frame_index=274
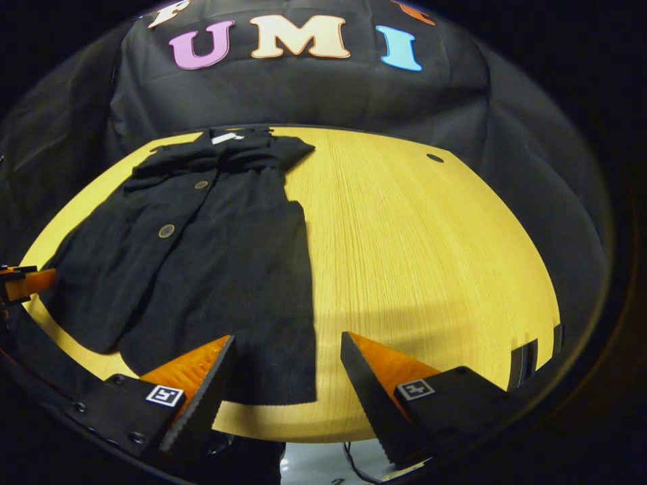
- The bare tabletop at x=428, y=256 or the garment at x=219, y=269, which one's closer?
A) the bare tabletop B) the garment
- B) the garment
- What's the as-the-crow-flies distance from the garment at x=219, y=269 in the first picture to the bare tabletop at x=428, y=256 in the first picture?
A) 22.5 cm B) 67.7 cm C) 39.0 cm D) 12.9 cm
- A) 22.5 cm
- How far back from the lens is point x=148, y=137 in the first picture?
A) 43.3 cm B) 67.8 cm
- B) 67.8 cm
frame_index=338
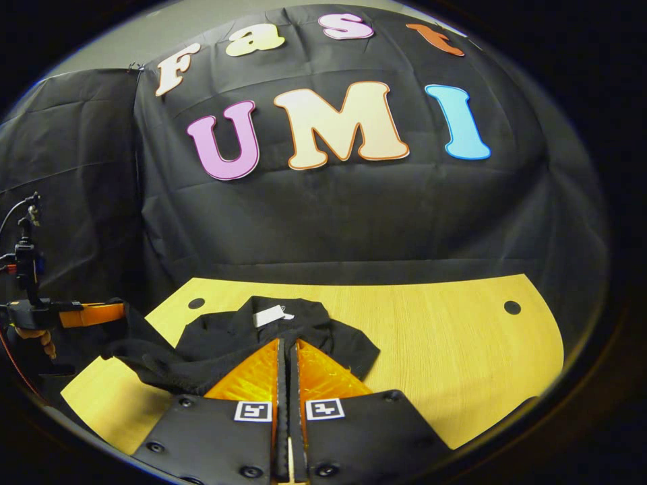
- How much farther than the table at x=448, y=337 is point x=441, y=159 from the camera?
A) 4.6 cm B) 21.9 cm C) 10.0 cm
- B) 21.9 cm
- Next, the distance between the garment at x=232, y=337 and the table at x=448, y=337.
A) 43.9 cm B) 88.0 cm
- A) 43.9 cm
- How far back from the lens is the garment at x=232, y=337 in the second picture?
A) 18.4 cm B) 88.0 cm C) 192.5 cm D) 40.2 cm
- D) 40.2 cm
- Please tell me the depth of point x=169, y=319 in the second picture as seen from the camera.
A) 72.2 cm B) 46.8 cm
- B) 46.8 cm
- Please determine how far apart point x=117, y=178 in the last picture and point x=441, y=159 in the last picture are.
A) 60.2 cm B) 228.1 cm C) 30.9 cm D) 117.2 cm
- D) 117.2 cm
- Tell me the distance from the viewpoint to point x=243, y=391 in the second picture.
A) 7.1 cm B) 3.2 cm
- A) 7.1 cm
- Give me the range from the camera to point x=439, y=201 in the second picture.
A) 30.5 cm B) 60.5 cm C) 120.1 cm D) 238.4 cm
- B) 60.5 cm
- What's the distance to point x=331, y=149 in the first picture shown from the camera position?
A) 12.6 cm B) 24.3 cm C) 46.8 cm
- C) 46.8 cm
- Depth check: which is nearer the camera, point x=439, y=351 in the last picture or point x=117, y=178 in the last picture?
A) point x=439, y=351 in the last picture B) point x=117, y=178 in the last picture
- A) point x=439, y=351 in the last picture
